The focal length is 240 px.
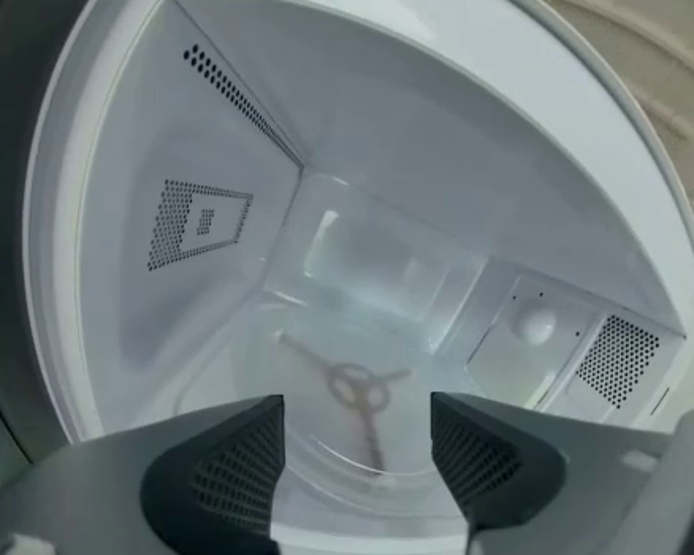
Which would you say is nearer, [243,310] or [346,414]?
[346,414]

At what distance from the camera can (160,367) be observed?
11.7cm

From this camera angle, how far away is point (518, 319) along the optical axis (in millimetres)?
210

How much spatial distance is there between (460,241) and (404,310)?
0.121 meters

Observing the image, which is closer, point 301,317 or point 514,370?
point 514,370

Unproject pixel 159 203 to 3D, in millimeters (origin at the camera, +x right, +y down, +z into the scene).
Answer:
(-100, -39, 107)

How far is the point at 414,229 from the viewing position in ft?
0.940

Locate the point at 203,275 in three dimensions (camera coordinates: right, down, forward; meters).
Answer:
(-0.120, -0.002, 0.185)

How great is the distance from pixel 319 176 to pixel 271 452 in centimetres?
27.0

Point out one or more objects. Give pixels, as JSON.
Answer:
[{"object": "clear turntable plate", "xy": [346, 413]}]

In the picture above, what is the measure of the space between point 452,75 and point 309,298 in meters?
0.299

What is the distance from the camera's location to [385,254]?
304 millimetres

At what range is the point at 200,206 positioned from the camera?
0.485 ft

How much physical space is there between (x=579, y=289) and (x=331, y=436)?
0.757 ft

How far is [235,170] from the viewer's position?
160mm

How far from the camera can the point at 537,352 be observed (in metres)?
0.176

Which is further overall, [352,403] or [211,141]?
[352,403]

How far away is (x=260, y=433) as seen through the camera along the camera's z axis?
71 mm
